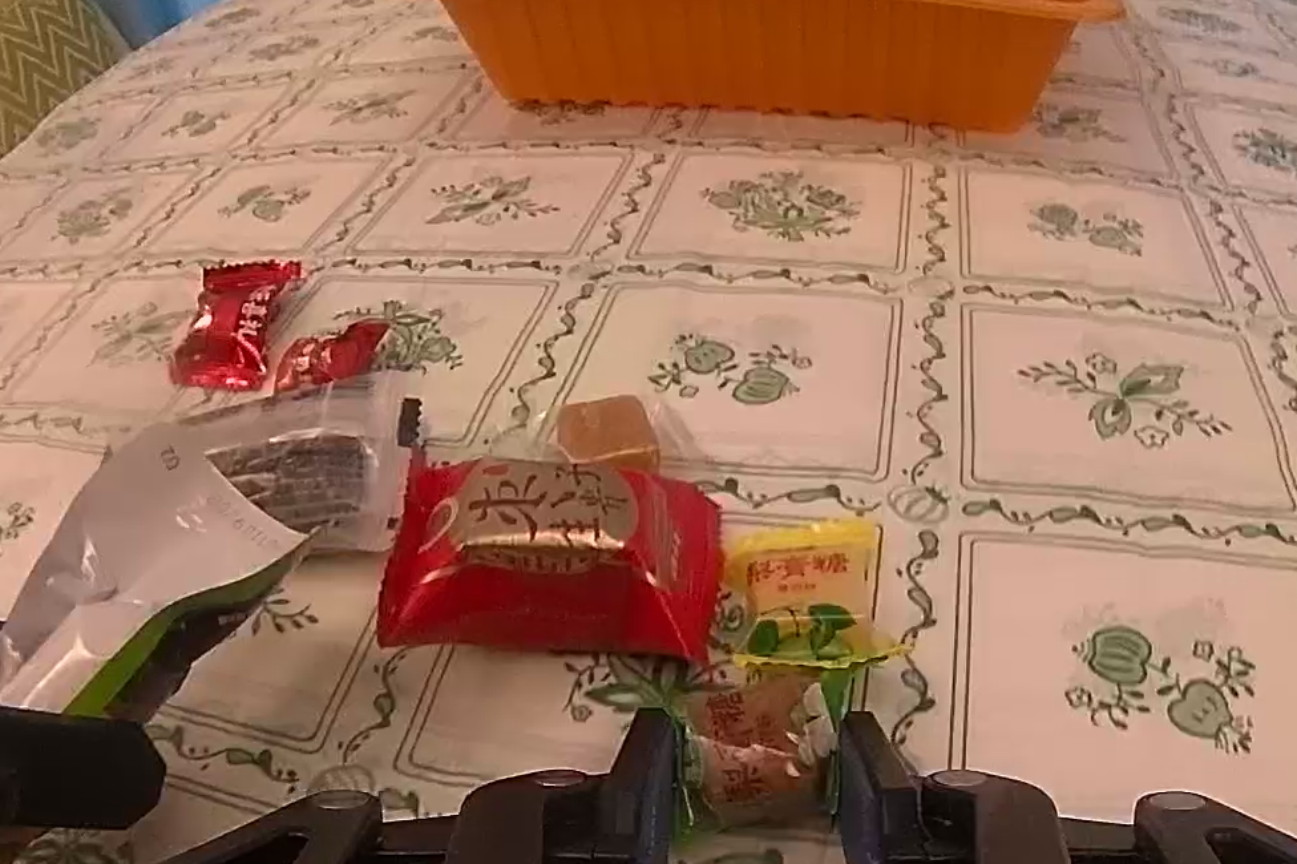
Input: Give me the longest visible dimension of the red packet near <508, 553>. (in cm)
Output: Somewhere around 6.3 centimetres.
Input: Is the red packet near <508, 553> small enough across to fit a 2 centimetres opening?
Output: No
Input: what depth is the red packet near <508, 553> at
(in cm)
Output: Roughly 17.1 centimetres from the viewpoint.
